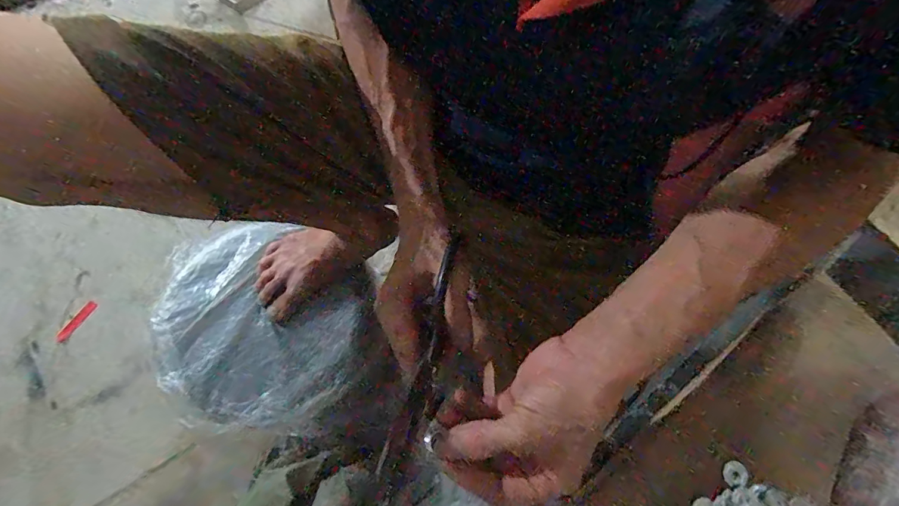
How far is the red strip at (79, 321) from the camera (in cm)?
94.7
